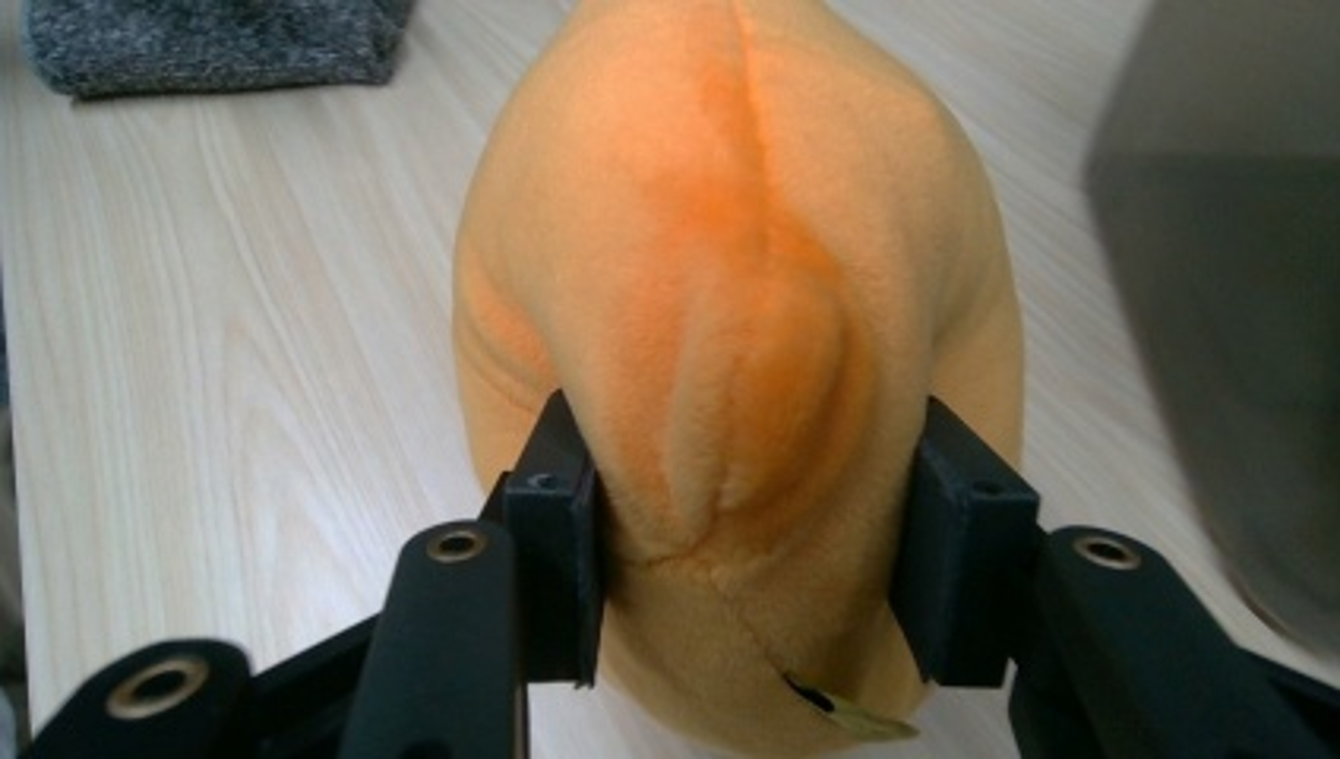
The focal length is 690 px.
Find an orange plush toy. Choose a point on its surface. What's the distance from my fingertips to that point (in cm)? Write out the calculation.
Where the fingertips would meet: pixel (724, 419), depth ≈ 11.2 cm
Orange plush toy: pixel (731, 264), depth ≈ 7.1 cm
Forward = object depth - fingertip depth = 7.1 - 11.2 = -4.1 cm
Right of the fingertips ≈ -0.2 cm
Down from the fingertips ≈ -1.8 cm
Distance = sqrt(forward^2 + right^2 + down^2) = sqrt((-4.1)^2 + (-0.2)^2 + (-1.8)^2) = 4.5 cm
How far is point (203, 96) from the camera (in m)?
0.32
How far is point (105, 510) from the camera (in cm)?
20.3
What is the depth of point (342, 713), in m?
0.06
